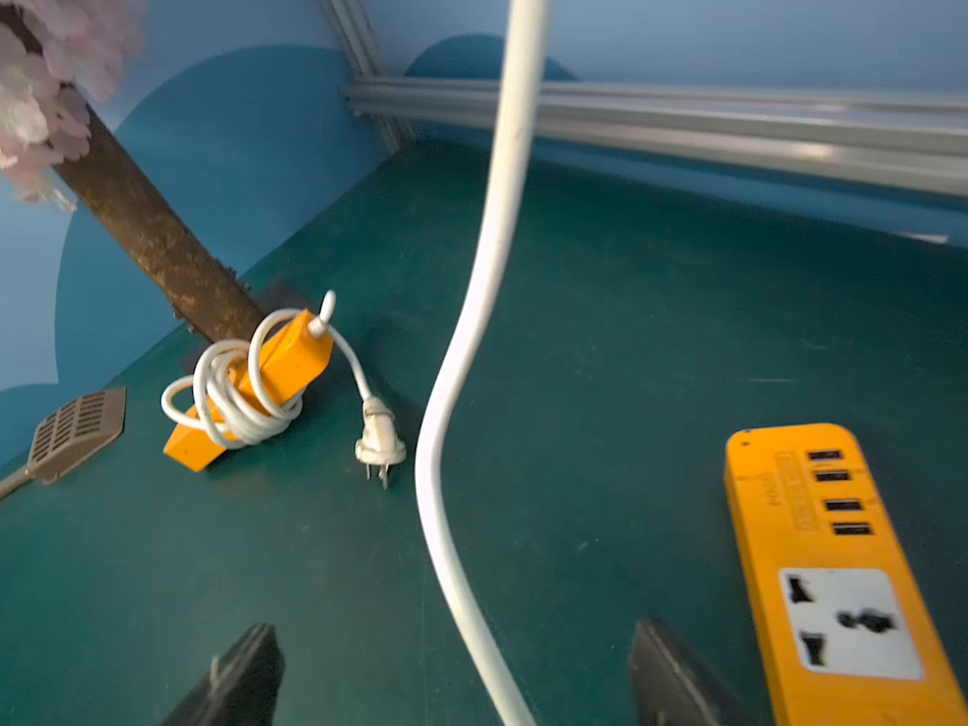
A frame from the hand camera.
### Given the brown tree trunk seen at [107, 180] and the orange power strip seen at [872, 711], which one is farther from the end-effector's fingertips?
The brown tree trunk.

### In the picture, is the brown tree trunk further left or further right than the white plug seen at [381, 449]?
Left.

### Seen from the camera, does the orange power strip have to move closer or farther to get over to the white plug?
Farther.

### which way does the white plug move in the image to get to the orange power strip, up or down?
Down.

